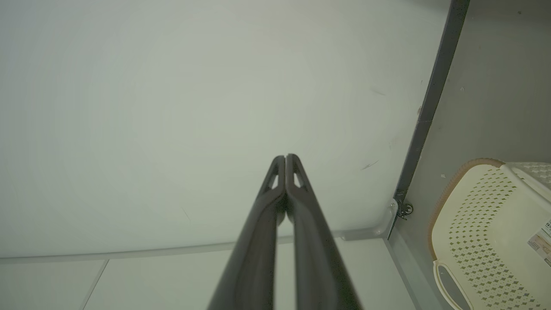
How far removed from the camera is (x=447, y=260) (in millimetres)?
456

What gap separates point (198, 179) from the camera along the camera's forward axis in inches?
27.32

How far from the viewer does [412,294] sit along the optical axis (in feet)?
2.275

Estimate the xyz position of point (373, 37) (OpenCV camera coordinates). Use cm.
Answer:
(22.8, -27.0, 48.9)

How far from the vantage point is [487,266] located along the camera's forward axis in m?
0.433

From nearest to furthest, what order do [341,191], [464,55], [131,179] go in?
[464,55] → [131,179] → [341,191]

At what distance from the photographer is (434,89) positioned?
573 millimetres

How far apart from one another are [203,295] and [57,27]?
0.854m

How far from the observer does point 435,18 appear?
1.559ft

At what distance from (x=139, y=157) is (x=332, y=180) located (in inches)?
24.33

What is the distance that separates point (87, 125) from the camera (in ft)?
1.825

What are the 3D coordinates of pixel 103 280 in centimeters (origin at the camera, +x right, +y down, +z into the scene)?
(-65.4, 48.7, 78.1)

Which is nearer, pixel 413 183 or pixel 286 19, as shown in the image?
pixel 286 19

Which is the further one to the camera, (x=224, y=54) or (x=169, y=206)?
(x=169, y=206)

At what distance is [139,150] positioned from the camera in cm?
61.5

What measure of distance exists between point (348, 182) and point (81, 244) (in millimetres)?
1088

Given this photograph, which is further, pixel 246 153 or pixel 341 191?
pixel 341 191

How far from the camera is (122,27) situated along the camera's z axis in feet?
1.435

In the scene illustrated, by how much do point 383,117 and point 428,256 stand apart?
1.678 ft

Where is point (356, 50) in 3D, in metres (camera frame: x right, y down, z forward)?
(0.193, -0.245, 0.503)

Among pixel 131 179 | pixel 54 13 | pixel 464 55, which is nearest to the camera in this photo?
pixel 54 13

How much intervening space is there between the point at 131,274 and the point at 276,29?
38.72 inches

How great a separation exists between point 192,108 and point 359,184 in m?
0.604
